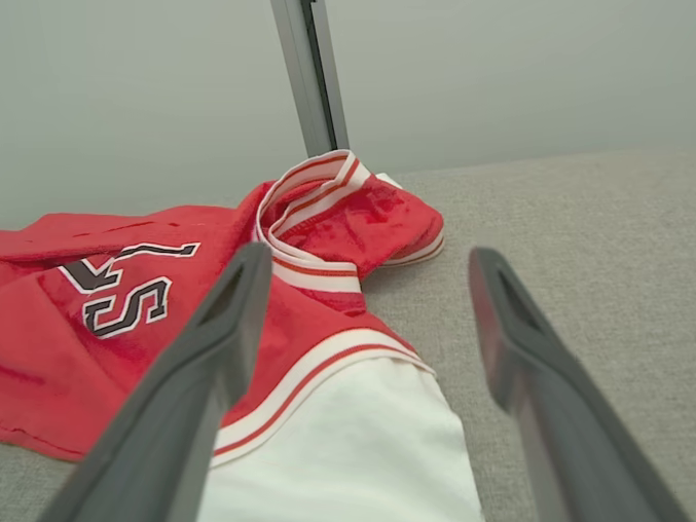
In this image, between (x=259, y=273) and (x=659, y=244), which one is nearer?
(x=259, y=273)

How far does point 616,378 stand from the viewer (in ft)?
0.742

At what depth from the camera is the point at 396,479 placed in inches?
7.58

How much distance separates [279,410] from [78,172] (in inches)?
28.34

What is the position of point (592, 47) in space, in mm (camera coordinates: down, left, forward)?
(-268, -307, 600)

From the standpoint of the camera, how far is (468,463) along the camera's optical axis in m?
0.193

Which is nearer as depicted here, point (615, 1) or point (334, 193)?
point (334, 193)

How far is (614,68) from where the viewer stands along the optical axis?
611 mm

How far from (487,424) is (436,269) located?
11.0 centimetres

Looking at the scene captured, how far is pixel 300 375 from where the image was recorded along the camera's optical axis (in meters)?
0.224

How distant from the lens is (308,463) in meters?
0.207

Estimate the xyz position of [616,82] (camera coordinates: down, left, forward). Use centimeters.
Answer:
(-23.2, -34.8, 62.2)

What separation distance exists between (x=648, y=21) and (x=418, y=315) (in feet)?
1.788

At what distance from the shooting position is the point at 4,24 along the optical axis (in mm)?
672

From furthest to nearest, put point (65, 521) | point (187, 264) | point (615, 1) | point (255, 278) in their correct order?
point (615, 1)
point (187, 264)
point (255, 278)
point (65, 521)

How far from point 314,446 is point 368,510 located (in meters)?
0.034

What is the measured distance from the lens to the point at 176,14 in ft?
2.095

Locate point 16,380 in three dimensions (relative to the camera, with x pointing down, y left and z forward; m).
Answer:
(0.061, 0.168, 0.265)

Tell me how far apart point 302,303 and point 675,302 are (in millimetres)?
195

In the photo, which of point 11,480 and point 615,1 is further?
point 615,1

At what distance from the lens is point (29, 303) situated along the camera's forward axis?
29.7 cm

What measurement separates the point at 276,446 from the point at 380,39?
0.552 metres

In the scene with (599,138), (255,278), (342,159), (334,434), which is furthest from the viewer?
(599,138)
